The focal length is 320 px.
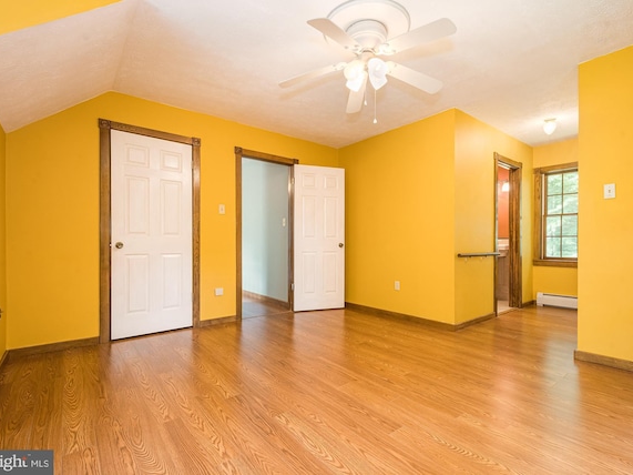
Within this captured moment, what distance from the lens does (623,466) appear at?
135 centimetres

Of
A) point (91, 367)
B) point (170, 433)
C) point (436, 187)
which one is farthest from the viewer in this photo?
point (436, 187)

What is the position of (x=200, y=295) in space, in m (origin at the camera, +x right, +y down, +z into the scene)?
(-1.33, 0.67, 3.76)

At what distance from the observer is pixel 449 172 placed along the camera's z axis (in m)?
3.57

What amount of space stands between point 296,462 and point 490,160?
4.08 m

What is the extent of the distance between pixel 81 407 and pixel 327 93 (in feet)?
10.2

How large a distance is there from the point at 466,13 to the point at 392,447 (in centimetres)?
256

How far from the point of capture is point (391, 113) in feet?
12.1

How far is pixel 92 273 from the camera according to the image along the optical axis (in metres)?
3.15

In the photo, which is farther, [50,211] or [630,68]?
[50,211]

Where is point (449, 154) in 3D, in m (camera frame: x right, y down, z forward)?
(1.51, -0.93, 3.55)

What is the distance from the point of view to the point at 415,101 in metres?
3.33

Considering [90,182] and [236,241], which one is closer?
[90,182]

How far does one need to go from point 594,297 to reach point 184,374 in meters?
3.30

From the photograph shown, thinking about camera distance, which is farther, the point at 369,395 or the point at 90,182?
the point at 90,182

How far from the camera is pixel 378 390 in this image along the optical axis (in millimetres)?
2125

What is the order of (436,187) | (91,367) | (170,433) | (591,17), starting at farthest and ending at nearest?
(436,187), (91,367), (591,17), (170,433)

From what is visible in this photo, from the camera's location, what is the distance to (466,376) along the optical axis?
231 cm

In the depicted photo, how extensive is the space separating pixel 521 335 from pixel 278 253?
3.32 metres

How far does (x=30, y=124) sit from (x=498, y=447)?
4.11 m

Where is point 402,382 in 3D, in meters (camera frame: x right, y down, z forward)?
(0.61, 1.02, 2.24)

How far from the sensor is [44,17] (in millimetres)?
1602

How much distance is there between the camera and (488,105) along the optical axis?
11.2 ft
